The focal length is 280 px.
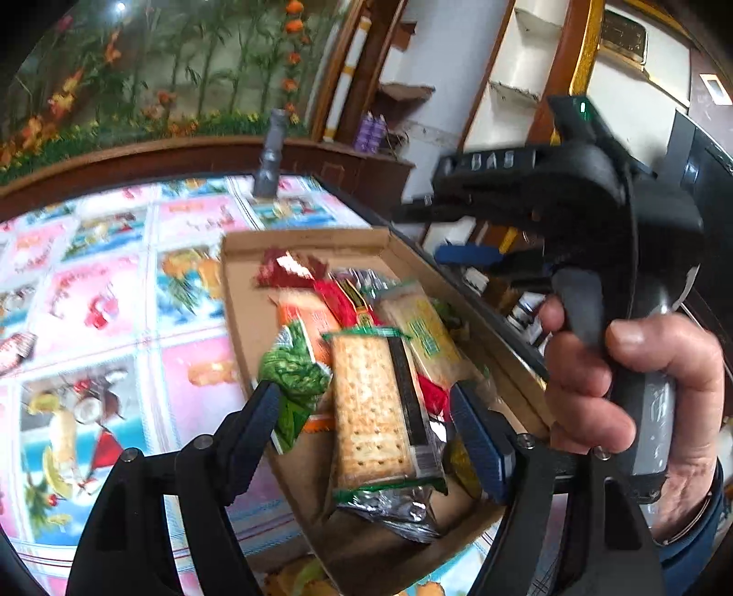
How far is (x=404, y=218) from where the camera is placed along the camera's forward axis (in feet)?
0.581

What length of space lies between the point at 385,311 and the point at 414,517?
0.143 metres

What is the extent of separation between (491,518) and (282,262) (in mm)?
246

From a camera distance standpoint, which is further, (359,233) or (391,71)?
(391,71)

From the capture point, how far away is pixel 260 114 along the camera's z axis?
101.2 cm

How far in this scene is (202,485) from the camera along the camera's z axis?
5.1 centimetres

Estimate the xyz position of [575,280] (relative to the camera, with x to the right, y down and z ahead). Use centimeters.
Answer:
(9.5, -1.3, 10.2)

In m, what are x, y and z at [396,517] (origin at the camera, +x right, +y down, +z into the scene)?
(0.015, 0.103, 0.111)

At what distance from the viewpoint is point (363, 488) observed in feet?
0.342

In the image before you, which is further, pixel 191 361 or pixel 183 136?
pixel 183 136

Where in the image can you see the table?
(114, 284)

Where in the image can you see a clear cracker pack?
(370, 408)

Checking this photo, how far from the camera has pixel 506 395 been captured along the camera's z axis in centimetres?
22.4

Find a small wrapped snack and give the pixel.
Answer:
(13,350)

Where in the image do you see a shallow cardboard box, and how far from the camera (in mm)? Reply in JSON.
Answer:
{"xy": [238, 284], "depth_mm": 246}

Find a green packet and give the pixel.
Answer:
(293, 366)

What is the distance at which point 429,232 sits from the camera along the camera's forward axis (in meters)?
1.337

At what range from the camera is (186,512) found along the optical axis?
0.041 meters

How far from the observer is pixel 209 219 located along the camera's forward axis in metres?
0.331

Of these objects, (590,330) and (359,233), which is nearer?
(590,330)

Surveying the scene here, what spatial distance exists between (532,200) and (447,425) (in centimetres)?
12.7

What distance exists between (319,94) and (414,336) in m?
1.411
